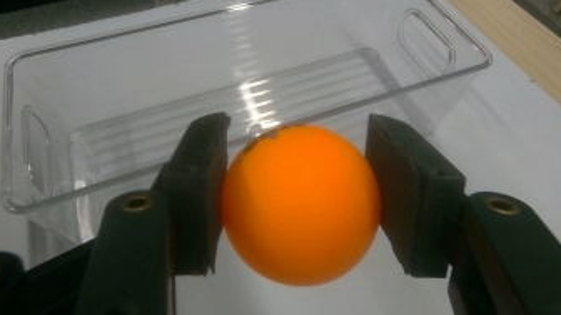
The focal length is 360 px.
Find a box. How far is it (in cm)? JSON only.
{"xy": [314, 52], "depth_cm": 29.5}
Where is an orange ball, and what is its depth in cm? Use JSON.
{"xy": [301, 199], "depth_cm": 6.4}
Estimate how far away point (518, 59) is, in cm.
33.9
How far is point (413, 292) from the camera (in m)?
0.20
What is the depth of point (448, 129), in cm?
26.5
